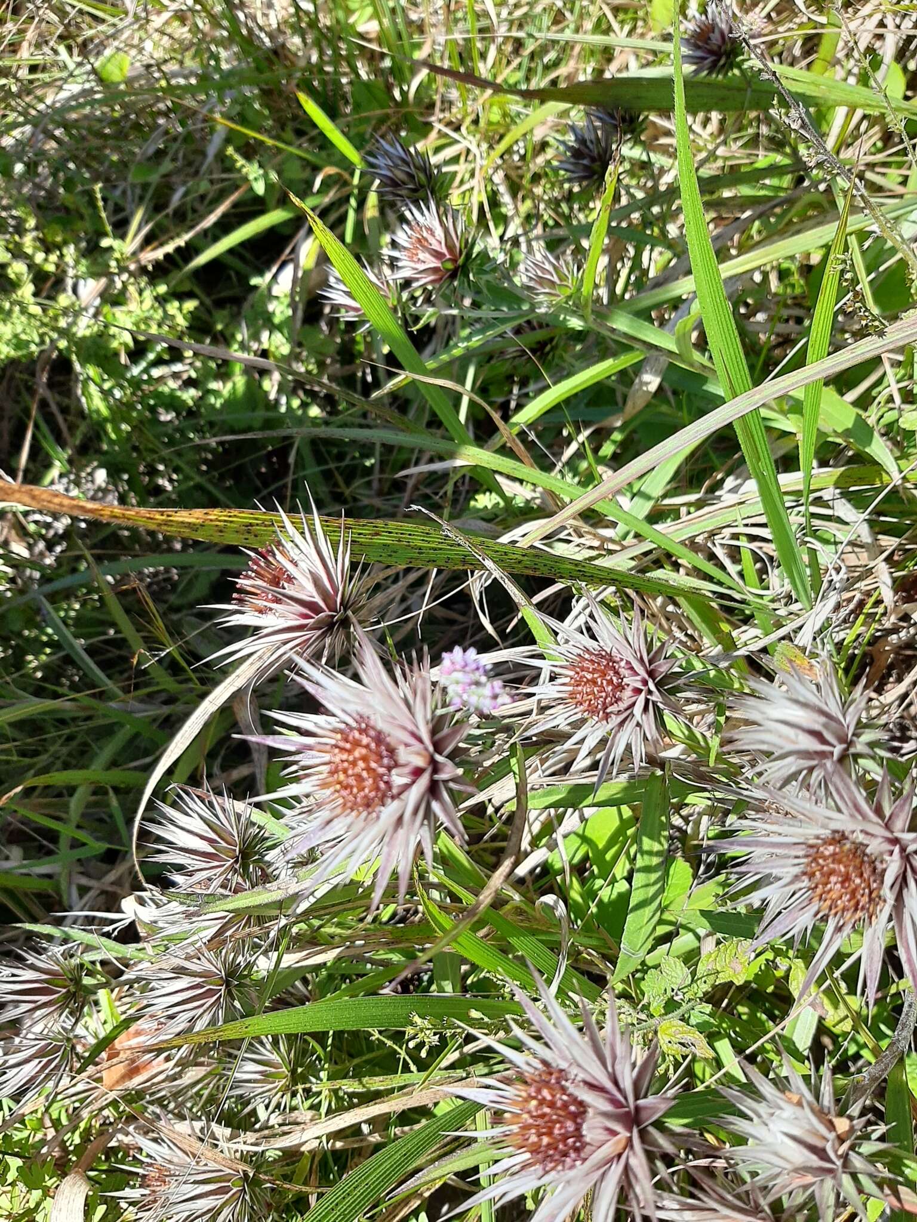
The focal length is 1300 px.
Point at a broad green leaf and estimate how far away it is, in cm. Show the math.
Location: (352, 1015)
Opposite edges: (150, 1045), (514, 1005)
Size in pixels = √((514 - 150)² + (1045 - 1005)²) = 366 px
Actual size ≈ 9.4 cm
Depth = focal length × actual size / size in pixels = 1300 × 9.4 / 366 = 33.4 cm
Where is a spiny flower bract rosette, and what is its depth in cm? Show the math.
Location: (369, 771)
Opposite edges: (369, 642), (372, 906)
Size in pixels = √((372 - 369)² + (906 - 642)²) = 264 px
Actual size ≈ 5.8 cm
Depth = focal length × actual size / size in pixels = 1300 × 5.8 / 264 = 28.6 cm
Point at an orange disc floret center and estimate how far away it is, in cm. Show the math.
Location: (548, 1121)
Opposite edges: (536, 1071), (559, 1169)
Size in pixels = √((559 - 536)² + (1169 - 1071)²) = 101 px
Actual size ≈ 2.2 cm
Depth = focal length × actual size / size in pixels = 1300 × 2.2 / 101 = 28.3 cm
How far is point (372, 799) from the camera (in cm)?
28.3
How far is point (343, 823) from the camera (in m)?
0.286
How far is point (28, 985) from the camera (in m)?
0.416
